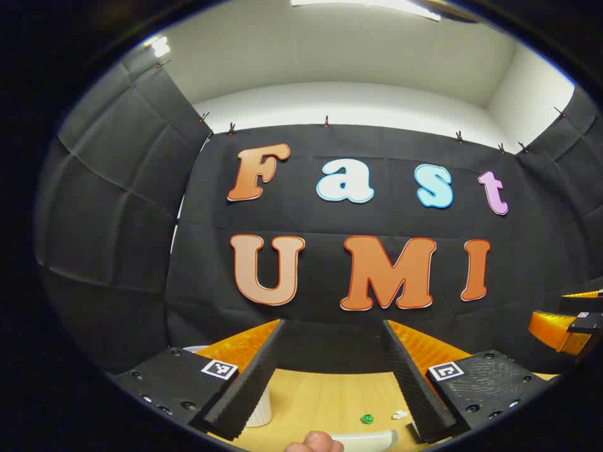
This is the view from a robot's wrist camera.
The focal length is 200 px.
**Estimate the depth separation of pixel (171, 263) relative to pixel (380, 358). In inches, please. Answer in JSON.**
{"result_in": 8.3}

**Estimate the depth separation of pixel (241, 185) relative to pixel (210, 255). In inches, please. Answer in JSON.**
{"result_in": 5.7}

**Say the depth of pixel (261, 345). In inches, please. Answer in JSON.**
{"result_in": 3.9}

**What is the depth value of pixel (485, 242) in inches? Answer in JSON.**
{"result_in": 22.7}

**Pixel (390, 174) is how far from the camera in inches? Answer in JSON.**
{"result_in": 30.9}

